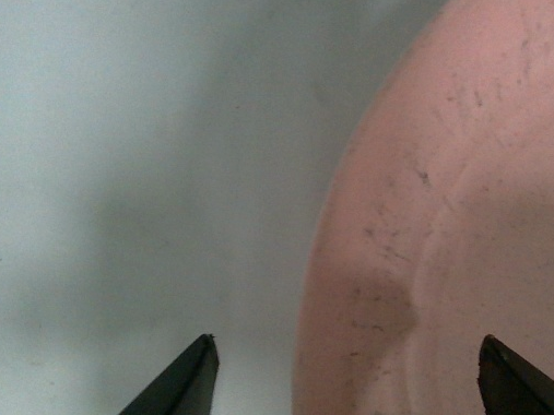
Determine, in the wrist camera frame, whether the TCP must shift up or down to point straight at the beige plate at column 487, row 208. Answer in JSON.

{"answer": "up"}

Quick one: lateral offset from the jaws to the beige plate? Measure in inches. Answer in JSON. Positive means right.

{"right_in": 1.6}

How far away along the pointing direction is the beige plate from the gripper fingertips? Measure in inches. Answer in JSON.

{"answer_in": 1.1}

